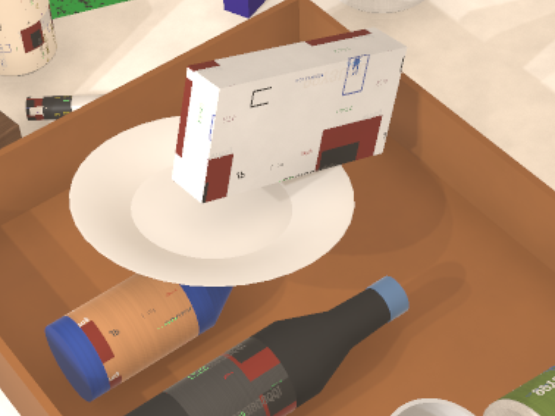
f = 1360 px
Q: Is the can seen at (8, 5) at a shallower depth than the bottle seen at (247, 388)?
A: no
Q: depth of the spot at pixel (165, 119)
[mm]
A: ~1106 millimetres
Q: Between the spot at pixel (300, 66) and the spot at pixel (240, 5), what's closest to the camera?
A: the spot at pixel (300, 66)
Q: Estimate how far from the lens the plate seen at (196, 235) is. [mm]
A: ~1010 millimetres
Q: Can you estimate how far the bottle seen at (247, 388) is from the can seen at (8, 5) in mm?
A: ~441 millimetres
